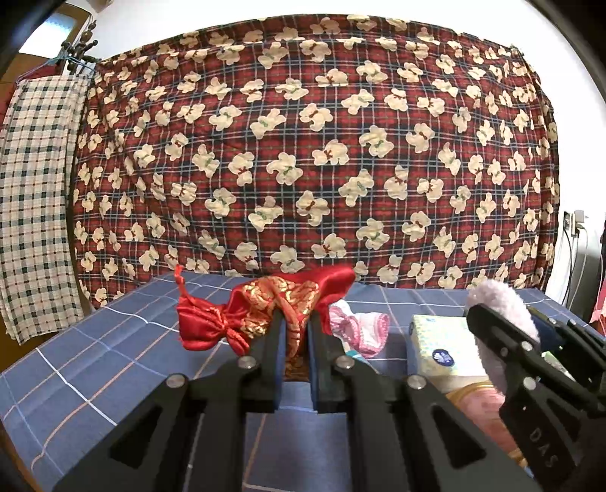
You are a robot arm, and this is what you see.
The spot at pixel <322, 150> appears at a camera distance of 18 inches.
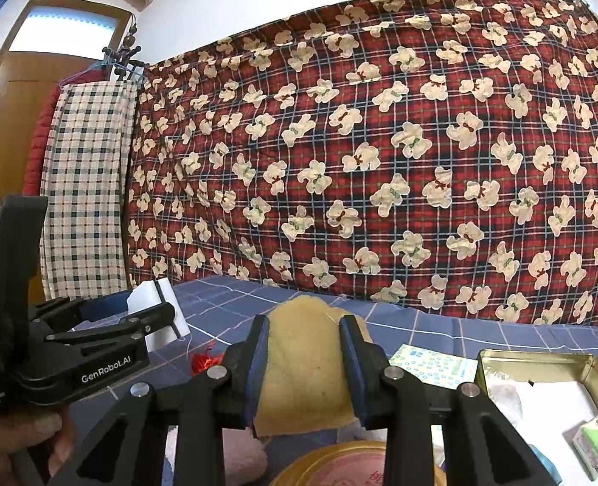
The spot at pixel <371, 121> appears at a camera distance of 18 inches.
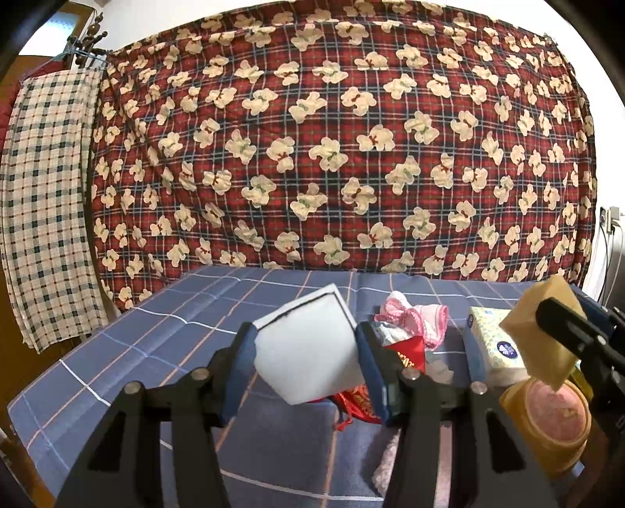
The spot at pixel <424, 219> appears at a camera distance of 18 inches.
